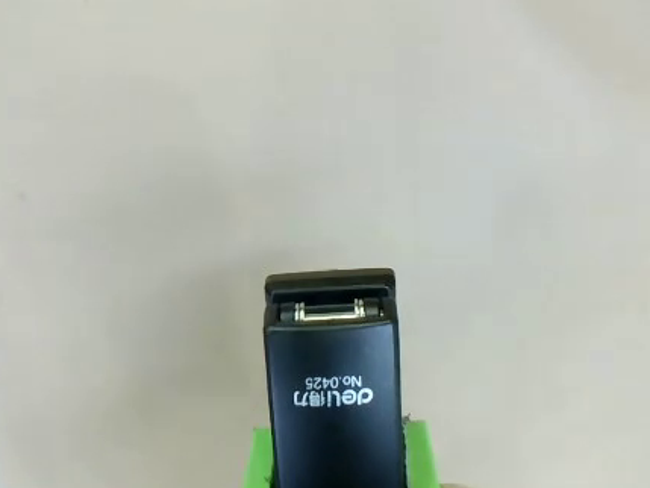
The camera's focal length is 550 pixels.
How far is the stapler seen at x=331, y=426 from where the picture was taken (mm)? Digits only. 102
Tell me the distance from the camera to pixel x=412, y=144. In mm, please. Digits only. 240
Please report the distance between the lens and pixel x=299, y=408. In mm, please. Digits only. 103
what is distance of pixel x=462, y=388 to the camera
In mm, please. Digits only. 255
